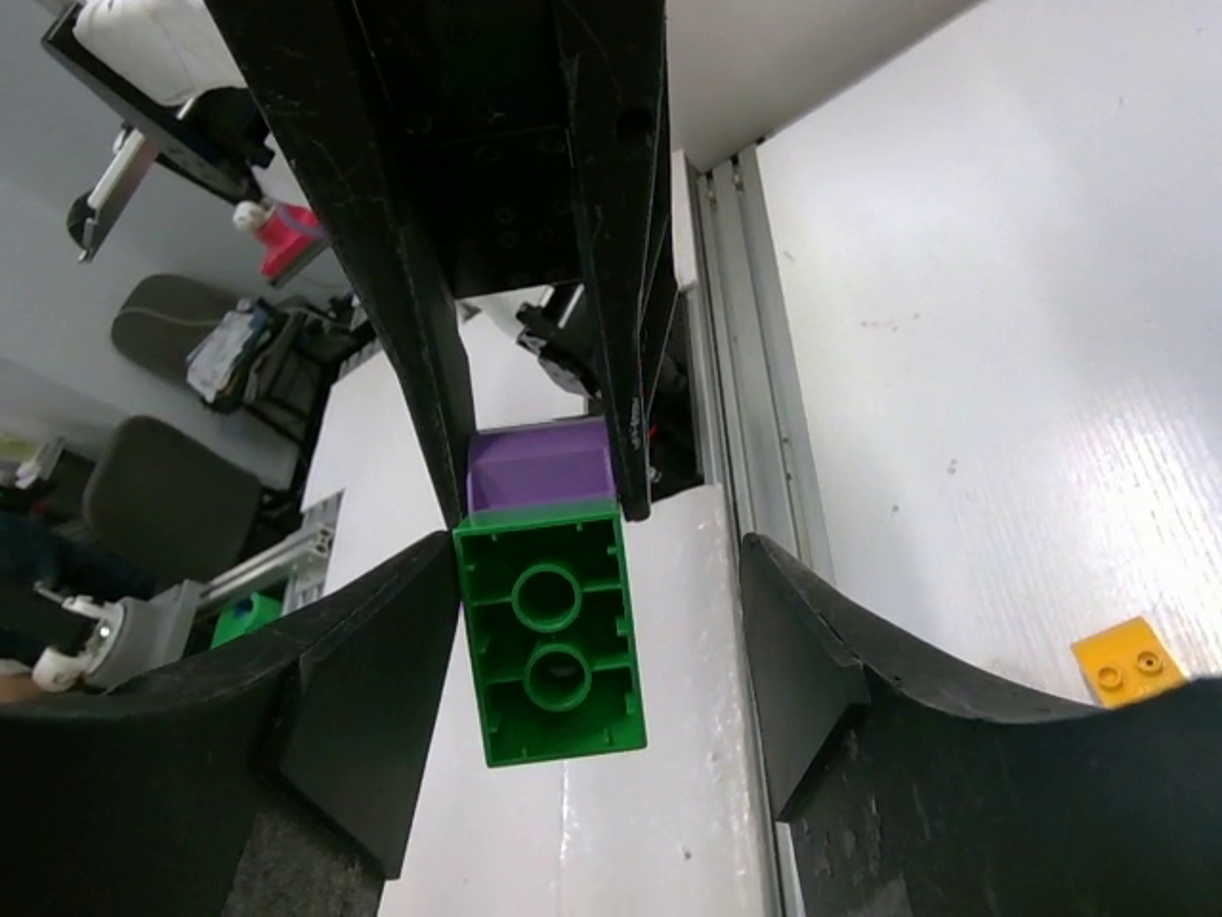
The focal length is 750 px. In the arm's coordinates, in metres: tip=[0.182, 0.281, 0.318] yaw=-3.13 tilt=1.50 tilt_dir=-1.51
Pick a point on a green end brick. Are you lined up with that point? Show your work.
Green end brick: at (541, 572)
Spot straight below the gripper: (598, 549)
Offset right in the image ≈ -0.011 m
Offset up in the image ≈ -0.003 m
Image right, in the arm's axes = (cos(yaw), sin(yaw)) = (cos(-3.13), sin(-3.13)) = (-1.000, -0.012)
Image up, in the arm's axes = (-sin(yaw), cos(yaw)) = (0.012, -1.000)
Move = offset right × image right + offset up × image up = -0.011 × (-1.000, -0.012) + (-0.003) × (0.012, -1.000) = (0.011, 0.003) m
New position = tip + move = (0.182, 0.281) + (0.011, 0.003) = (0.193, 0.284) m
Distance to move = √(0.011² + 0.003²) = 0.011 m
Lined up (within 0.02 m)? 0.011 < 0.02, so yes
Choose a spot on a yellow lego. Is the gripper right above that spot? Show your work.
Yellow lego: at (1127, 663)
Spot straight below the gripper: (598, 549)
Offset right in the image ≈ 0.071 m
Offset up in the image ≈ 0.038 m, after correcting for the viewing angle (in raw pixels, the point is below the landing spot)
Image right, in the arm's axes = (cos(yaw), sin(yaw)) = (cos(-3.13), sin(-3.13)) = (-1.000, -0.012)
Image up, in the arm's axes = (-sin(yaw), cos(yaw)) = (0.012, -1.000)
Move = offset right × image right + offset up × image up = 0.071 × (-1.000, -0.012) + 0.038 × (0.012, -1.000) = (-0.071, -0.039) m
New position = tip + move = (0.182, 0.281) + (-0.071, -0.039) = (0.111, 0.242) m
Distance to move = √((-0.071)² + (-0.039)²) = 0.081 m
Lined up (within 0.02 m)? 0.081 ≥ 0.02, so no
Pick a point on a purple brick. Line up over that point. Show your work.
Purple brick: at (548, 463)
Spot straight below the gripper: (598, 549)
Offset right in the image ≈ -0.009 m
Offset up in the image ≈ 0.020 m
Image right, in the arm's axes = (cos(yaw), sin(yaw)) = (cos(-3.13), sin(-3.13)) = (-1.000, -0.012)
Image up, in the arm's axes = (-sin(yaw), cos(yaw)) = (0.012, -1.000)
Move = offset right × image right + offset up × image up = -0.009 × (-1.000, -0.012) + 0.020 × (0.012, -1.000) = (0.009, -0.020) m
New position = tip + move = (0.182, 0.281) + (0.009, -0.020) = (0.191, 0.261) m
Distance to move = √(0.009² + (-0.020)²) = 0.022 m
Lined up to begin with (within 0.02 m)? 0.022 ≥ 0.02, so no
